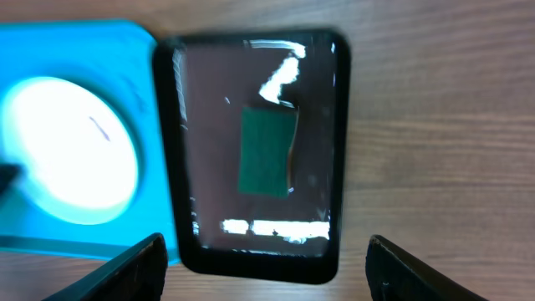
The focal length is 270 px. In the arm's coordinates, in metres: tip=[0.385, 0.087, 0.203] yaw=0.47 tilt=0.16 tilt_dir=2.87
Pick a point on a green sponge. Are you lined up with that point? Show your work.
Green sponge: at (268, 124)
Going straight down, the gripper lands at: (288, 126)
Gap right in the image ~ -0.019 m
Gap up in the image ~ 0.002 m
Image right, in the arm's axes = (cos(yaw), sin(yaw)) = (cos(0.47), sin(0.47)) = (0.892, 0.453)
Image up, in the arm's axes = (-sin(yaw), cos(yaw)) = (-0.453, 0.892)
Move = gap right * image right + gap up * image up = -0.019 * (0.892, 0.453) + 0.002 * (-0.453, 0.892) = (-0.018, -0.007) m
Goal = tip + move = (0.385, 0.087) + (-0.018, -0.007) = (0.367, 0.080) m
Length of the move = sqrt((-0.018)**2 + (-0.007)**2) = 0.019 m
Lined up (within 0.02 m)? 0.019 < 0.02, so yes
